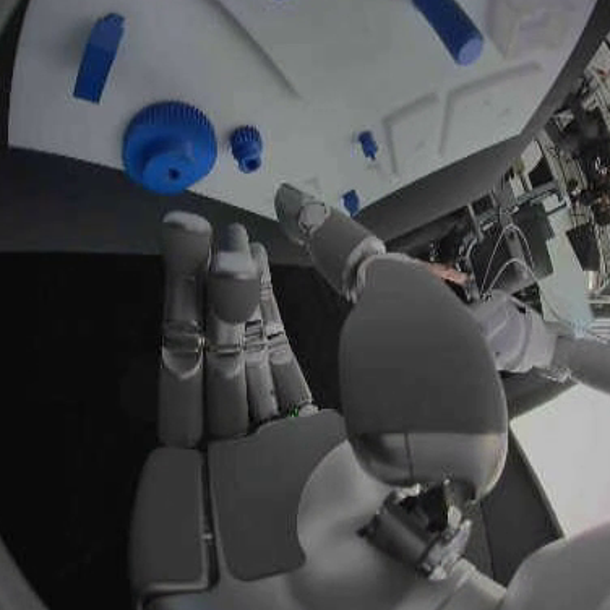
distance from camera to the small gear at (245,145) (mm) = 122
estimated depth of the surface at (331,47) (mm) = 85
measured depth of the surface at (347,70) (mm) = 102
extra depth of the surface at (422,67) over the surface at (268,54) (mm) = 21
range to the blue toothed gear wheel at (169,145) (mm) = 93
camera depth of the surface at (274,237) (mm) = 351
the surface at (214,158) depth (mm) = 122
